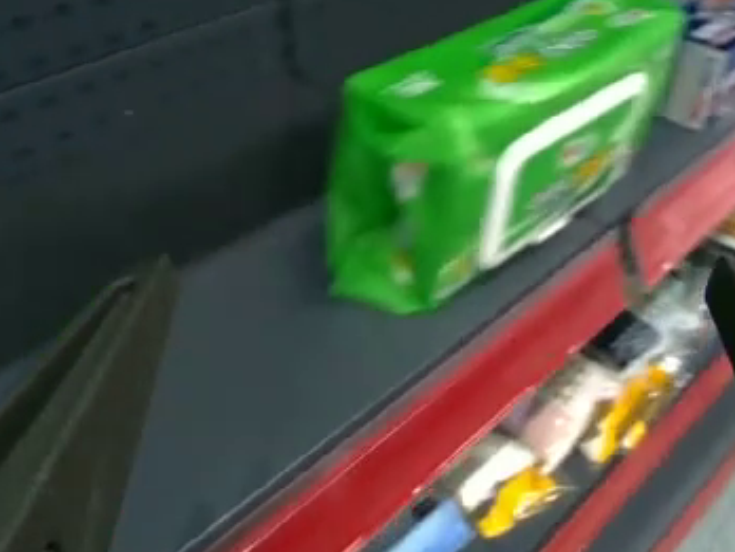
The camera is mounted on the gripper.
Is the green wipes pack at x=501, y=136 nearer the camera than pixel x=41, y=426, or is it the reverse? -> Pixel x=41, y=426.
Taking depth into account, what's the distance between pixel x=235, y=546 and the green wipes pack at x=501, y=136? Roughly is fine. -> 192mm.
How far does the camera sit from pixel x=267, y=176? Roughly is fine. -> 462mm.
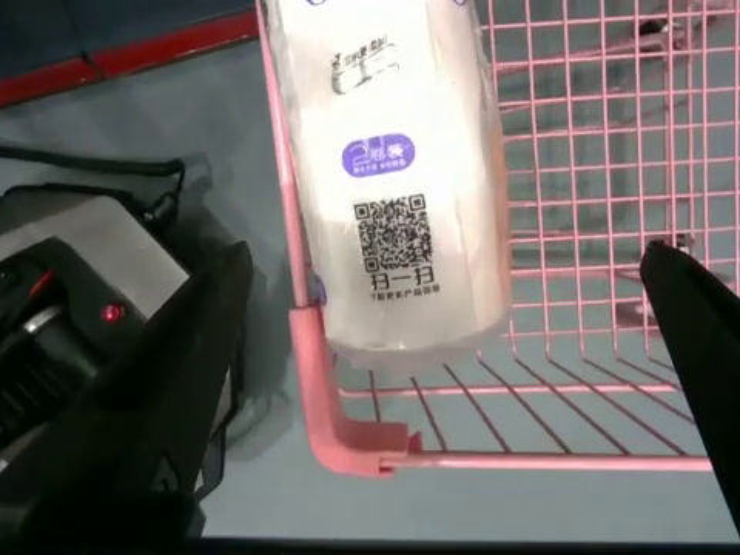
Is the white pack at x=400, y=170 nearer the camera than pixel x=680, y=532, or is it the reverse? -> The white pack at x=400, y=170.
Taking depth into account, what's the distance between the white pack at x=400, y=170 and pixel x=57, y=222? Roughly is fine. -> 704mm.
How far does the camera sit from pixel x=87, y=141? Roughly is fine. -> 884mm.
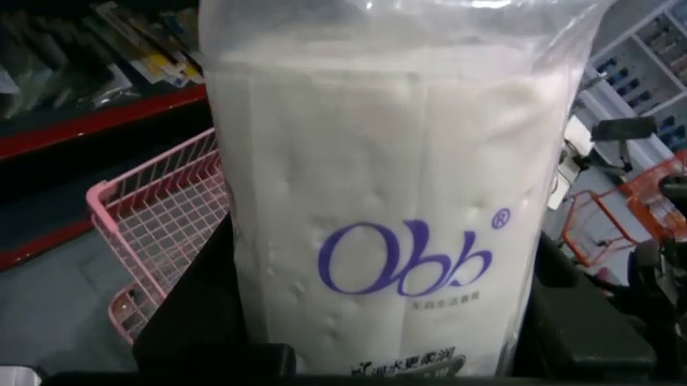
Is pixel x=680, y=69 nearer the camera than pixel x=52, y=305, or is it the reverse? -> Pixel x=52, y=305.
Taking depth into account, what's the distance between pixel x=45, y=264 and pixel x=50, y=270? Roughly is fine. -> 23mm.
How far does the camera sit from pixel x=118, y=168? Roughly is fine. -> 1128mm.
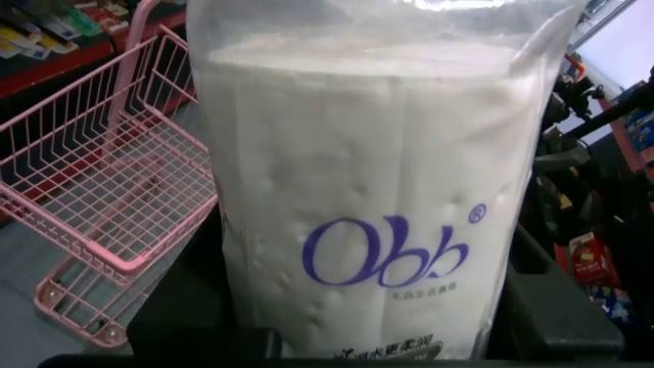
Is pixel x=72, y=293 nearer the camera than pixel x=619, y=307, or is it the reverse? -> Pixel x=72, y=293.
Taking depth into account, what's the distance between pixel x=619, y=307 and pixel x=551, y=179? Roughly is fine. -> 627mm.
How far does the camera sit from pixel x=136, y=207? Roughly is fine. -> 1206mm.
